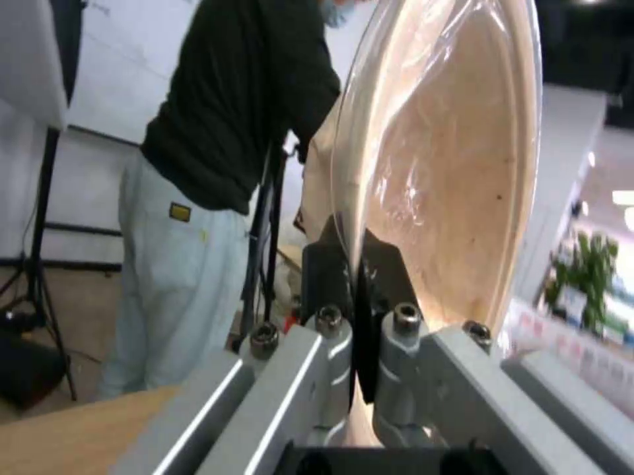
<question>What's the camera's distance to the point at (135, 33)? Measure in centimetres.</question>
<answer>It's 213.3 cm away.</answer>
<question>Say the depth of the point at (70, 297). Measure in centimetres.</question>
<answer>Somewhere near 202.7 cm.</answer>
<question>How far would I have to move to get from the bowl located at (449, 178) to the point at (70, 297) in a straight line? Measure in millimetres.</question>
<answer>About 2496 mm.</answer>
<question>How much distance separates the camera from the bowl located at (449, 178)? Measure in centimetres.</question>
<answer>I'd estimate 18.4 cm.</answer>
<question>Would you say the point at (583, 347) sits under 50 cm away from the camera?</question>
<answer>yes</answer>
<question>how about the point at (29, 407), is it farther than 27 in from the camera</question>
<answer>yes</answer>
